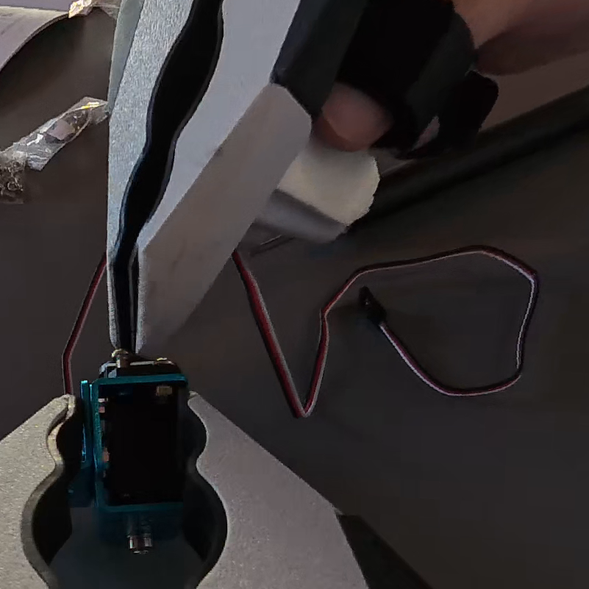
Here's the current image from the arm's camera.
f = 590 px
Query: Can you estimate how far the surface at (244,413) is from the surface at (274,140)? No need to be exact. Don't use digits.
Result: Ten centimetres
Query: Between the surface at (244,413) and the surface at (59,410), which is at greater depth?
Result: The surface at (244,413)
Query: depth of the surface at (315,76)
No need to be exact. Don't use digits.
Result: Fourteen centimetres
